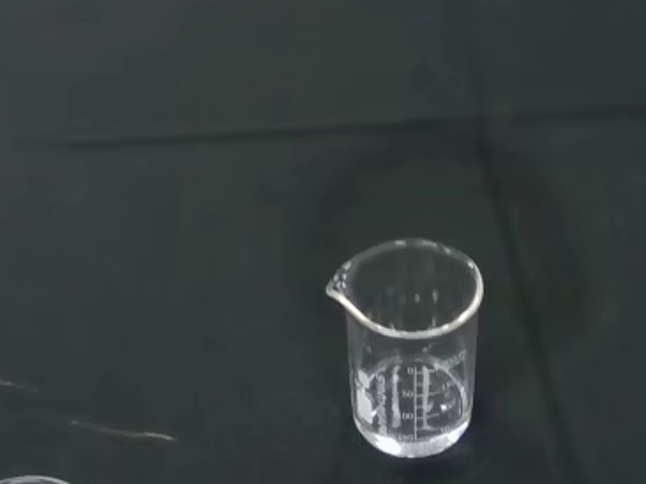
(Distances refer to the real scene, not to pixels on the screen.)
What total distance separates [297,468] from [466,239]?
195 millimetres

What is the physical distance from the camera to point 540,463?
21.37 inches

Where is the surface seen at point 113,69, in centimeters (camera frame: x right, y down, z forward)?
(-15.5, -12.8, 82.3)

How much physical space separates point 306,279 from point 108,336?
11.8cm

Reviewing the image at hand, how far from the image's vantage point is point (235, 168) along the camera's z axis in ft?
2.397

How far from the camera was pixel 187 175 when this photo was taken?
728 millimetres

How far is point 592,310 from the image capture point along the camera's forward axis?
0.618 metres

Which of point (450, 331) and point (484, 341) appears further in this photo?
point (484, 341)

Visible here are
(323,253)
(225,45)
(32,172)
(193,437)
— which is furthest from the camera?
(225,45)

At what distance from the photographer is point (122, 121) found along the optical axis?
77.6 cm

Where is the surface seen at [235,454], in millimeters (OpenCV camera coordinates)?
(-45, 110, 560)

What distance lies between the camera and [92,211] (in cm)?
70.7

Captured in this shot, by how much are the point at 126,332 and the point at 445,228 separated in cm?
20.4

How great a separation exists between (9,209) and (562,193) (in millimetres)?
356

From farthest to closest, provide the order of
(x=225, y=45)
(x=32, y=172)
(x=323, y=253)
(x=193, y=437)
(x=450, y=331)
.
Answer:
(x=225, y=45)
(x=32, y=172)
(x=323, y=253)
(x=193, y=437)
(x=450, y=331)

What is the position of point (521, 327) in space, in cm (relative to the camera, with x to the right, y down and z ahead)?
(11.4, 4.9, 61.1)

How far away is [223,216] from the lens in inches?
27.44

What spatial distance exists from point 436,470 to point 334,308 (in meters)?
0.127

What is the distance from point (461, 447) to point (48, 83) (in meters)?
0.437

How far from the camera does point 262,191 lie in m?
0.712

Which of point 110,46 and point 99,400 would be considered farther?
point 110,46

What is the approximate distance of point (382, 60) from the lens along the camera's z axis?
2.680 feet
